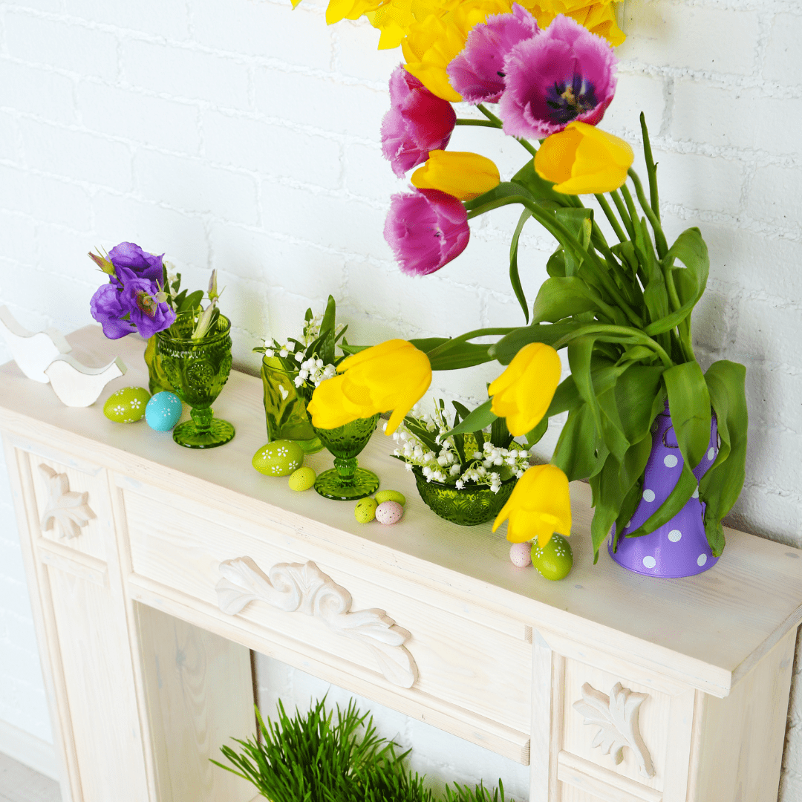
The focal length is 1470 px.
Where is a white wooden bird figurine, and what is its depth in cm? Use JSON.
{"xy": [81, 379], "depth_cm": 154.9}
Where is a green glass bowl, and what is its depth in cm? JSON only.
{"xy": [463, 500], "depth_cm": 132.6}
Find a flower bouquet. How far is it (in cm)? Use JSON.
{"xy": [148, 301], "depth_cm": 144.4}
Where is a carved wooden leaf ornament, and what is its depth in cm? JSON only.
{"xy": [318, 604], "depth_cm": 142.7}
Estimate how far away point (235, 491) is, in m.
1.408
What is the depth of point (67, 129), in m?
1.674
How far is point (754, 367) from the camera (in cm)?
131.4
